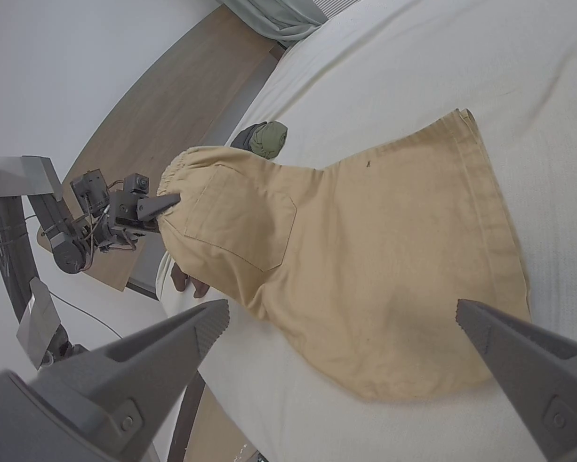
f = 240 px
Pick the nearer of point 329,288 and point 350,368. -> Point 350,368
Calculate the distance from point 350,368 to point 404,233. -> 13.9 cm
Could you estimate how far point 346,234 is from the camera? -> 28.1 cm
What depth would a depth sensor at the camera report for point 379,297? -> 21.9 cm
i need the depth for point 538,124 -> 13.1 cm
